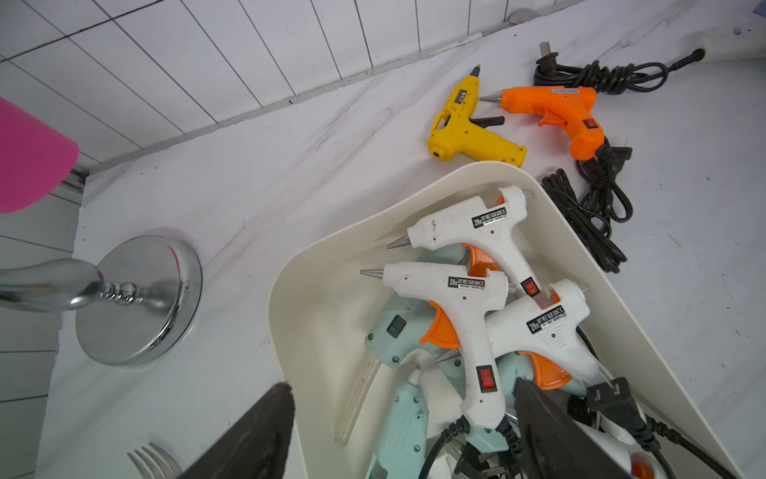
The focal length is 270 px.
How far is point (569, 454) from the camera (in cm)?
6.3
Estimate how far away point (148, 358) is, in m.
0.302
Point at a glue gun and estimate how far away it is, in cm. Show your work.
Position in the image: (464, 137)
Opposite edges: (431, 153), (497, 116)
Apparent size = sqrt((497 - 431)^2 + (153 - 116)^2) = 76 px
True size: about 9.0 cm
Distance from the camera = focal length * true size / apparent size = 270 * 9.0 / 76 = 32.0 cm
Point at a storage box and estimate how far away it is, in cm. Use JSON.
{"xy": [325, 303], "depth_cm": 29.4}
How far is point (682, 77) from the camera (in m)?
0.312
